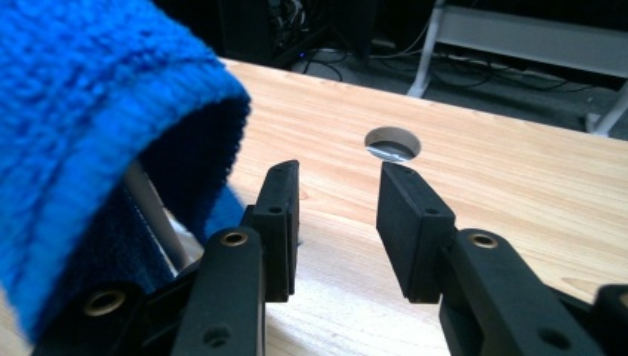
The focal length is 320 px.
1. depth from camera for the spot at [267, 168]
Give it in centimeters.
27.0 centimeters
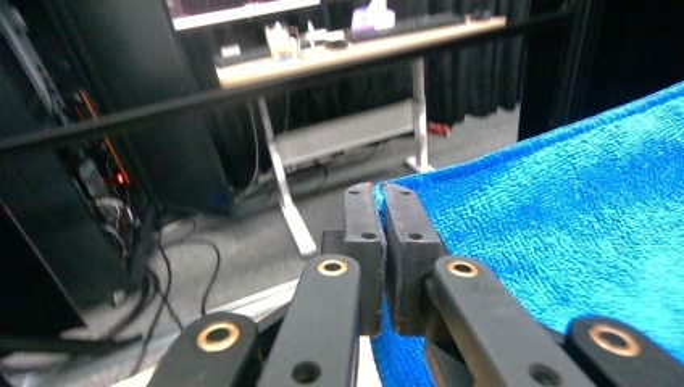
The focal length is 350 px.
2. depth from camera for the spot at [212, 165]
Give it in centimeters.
137.9 centimeters
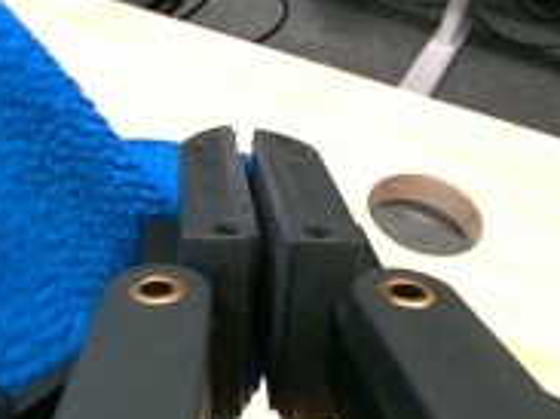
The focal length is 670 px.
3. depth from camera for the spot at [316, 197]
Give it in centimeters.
8.9 centimeters
